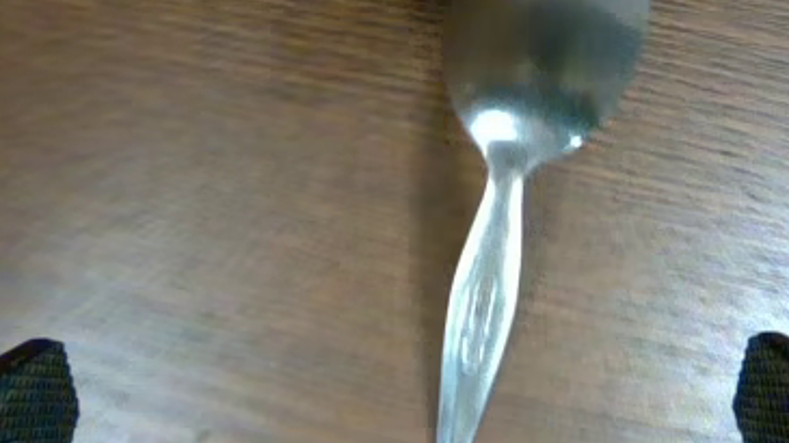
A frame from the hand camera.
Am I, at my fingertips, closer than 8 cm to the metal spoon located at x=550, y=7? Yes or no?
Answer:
yes
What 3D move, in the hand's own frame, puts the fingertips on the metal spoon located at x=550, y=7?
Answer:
right: 2.0 cm; up: 4.4 cm; forward: 2.4 cm
